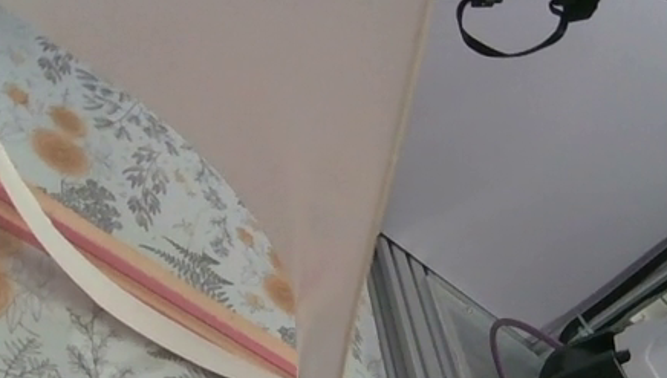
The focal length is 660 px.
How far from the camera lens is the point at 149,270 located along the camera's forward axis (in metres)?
0.382

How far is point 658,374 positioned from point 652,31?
1.223 feet

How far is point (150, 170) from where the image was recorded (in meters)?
0.502

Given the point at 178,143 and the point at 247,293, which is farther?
the point at 178,143

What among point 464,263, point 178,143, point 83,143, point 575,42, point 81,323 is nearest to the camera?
point 81,323

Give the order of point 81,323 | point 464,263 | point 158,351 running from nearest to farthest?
point 81,323, point 158,351, point 464,263

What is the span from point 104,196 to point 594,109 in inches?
20.05

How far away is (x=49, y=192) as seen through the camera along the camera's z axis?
1.301 feet

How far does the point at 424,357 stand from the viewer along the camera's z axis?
2.017ft

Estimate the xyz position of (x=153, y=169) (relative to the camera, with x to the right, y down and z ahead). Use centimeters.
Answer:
(-14.0, -1.5, 50.7)

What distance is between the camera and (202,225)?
1.644 feet

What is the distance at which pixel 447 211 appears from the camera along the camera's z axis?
2.481ft

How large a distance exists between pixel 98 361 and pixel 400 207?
465mm

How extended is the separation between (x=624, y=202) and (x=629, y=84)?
0.147 meters

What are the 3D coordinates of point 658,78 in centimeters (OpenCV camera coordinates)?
(32.5, -10.9, 69.7)

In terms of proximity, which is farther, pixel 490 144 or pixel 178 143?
pixel 490 144

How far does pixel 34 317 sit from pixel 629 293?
713mm

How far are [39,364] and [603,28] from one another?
0.588 meters

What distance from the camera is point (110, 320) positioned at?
35.7 cm

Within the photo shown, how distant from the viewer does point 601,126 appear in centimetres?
72.0

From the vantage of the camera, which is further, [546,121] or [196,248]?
[546,121]

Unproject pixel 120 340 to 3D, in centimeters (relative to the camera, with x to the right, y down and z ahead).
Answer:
(-11.8, 8.3, 35.2)

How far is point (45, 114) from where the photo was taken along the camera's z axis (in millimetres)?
452
